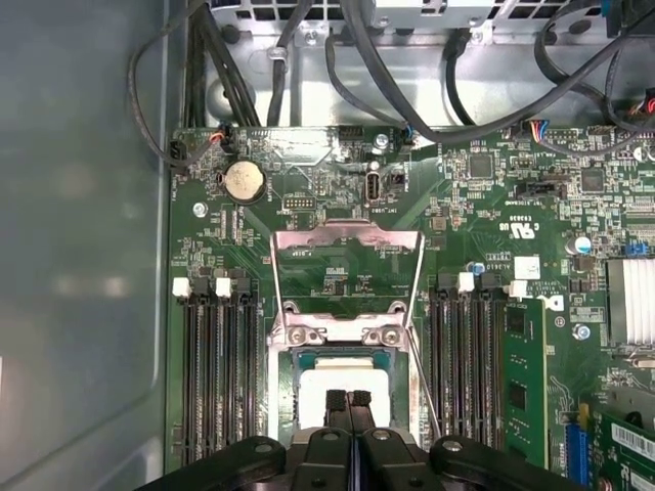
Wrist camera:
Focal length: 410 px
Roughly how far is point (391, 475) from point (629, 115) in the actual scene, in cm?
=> 22.2
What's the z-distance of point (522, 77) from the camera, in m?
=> 0.228
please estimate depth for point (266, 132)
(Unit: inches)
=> 8.4
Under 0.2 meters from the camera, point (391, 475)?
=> Yes
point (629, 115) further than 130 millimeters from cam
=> Yes
